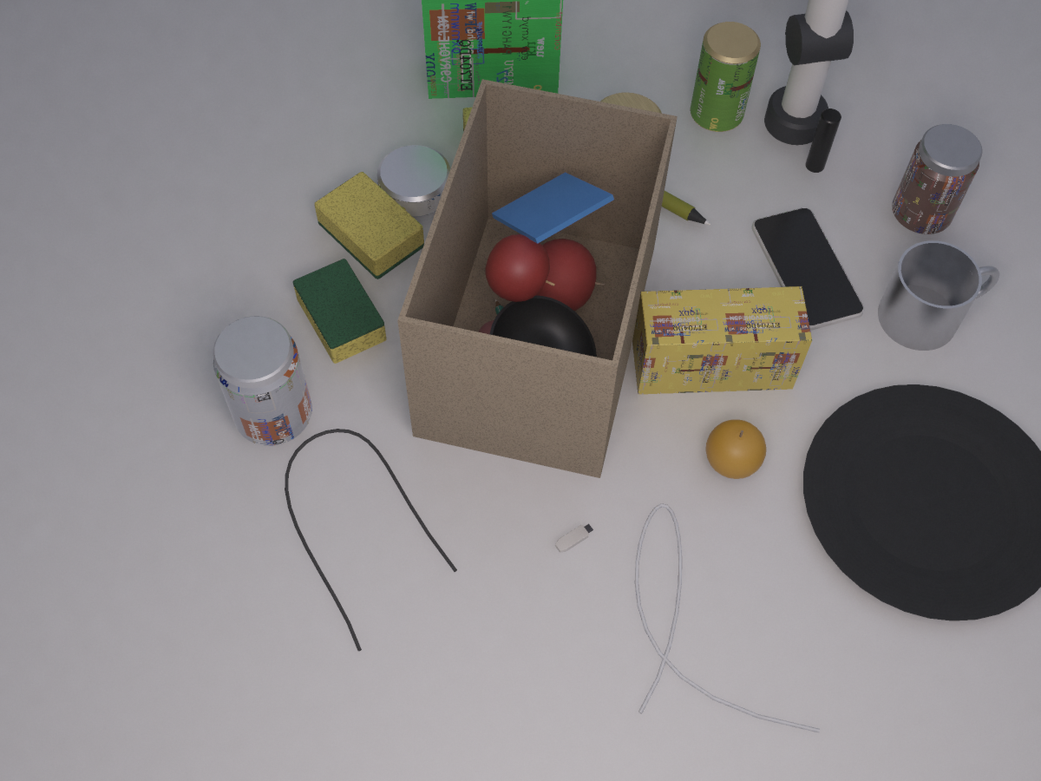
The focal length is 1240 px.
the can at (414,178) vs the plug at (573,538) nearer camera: the plug
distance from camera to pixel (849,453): 4.2 feet
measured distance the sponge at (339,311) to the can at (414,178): 0.6 feet
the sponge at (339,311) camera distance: 4.4 feet
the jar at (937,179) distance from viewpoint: 4.4 feet
